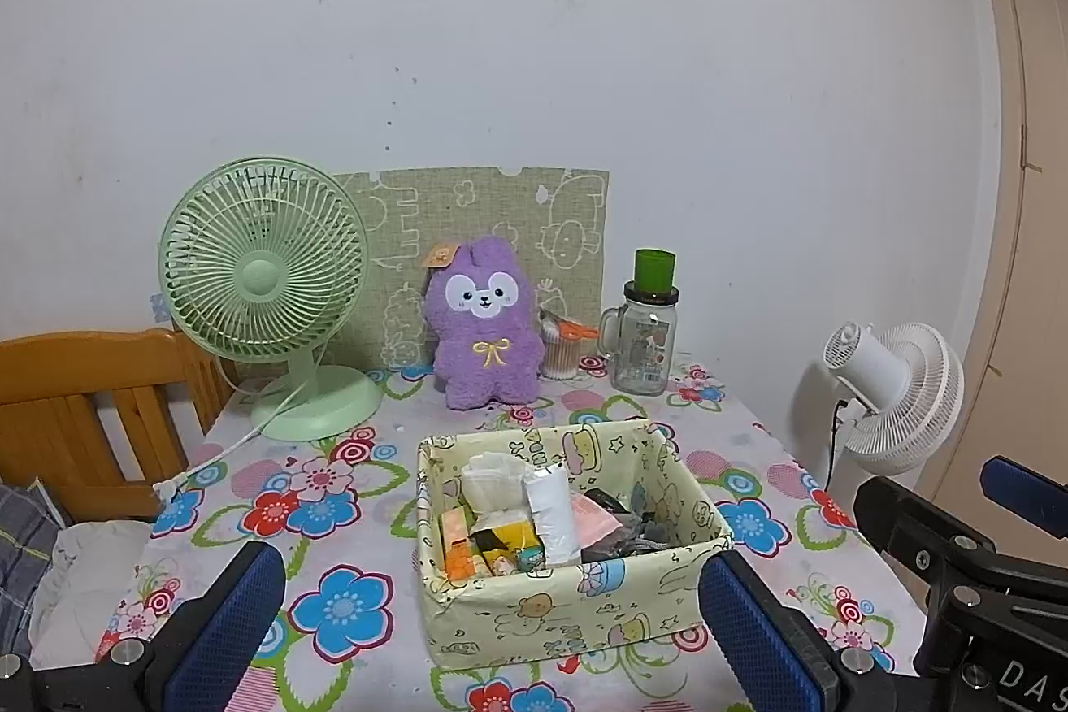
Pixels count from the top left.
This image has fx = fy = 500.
Shove the green desk fan toward the purple plush toy: does it go left or right in this picture? right
Measuring each object's horizontal distance from the right edge of the image, which is closer, the green desk fan or the purple plush toy? the purple plush toy
